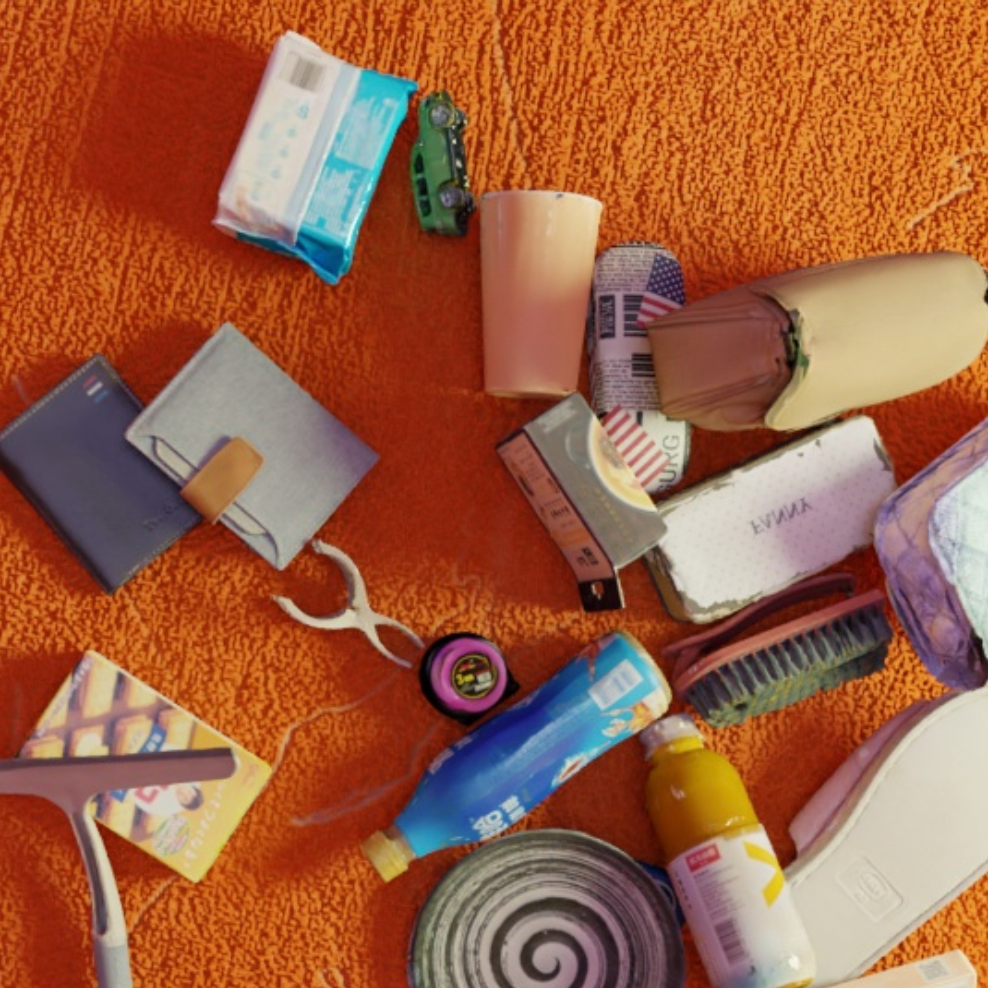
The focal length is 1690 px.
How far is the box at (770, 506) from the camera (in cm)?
110.6
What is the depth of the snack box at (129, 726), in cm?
106.6
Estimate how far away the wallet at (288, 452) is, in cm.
106.4
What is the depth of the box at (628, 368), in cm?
110.3
